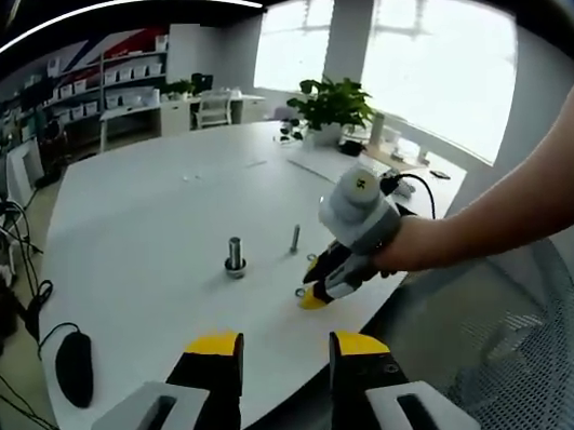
Along the camera's viewing axis, the surface at (139, 69) is 388.9 centimetres out.
Comparing the surface at (141, 233) and the surface at (105, 333), the more distant object is the surface at (141, 233).
The surface at (414, 58) appears at a camera distance of 168.7 centimetres.
The distance from the surface at (414, 58) to the surface at (139, 69) is 573.3 centimetres.
Checking the surface at (254, 136) against the surface at (228, 330), the farther from the camera turns out to be the surface at (254, 136).
The z-distance from the camera to the surface at (270, 177) is 68.5 centimetres.
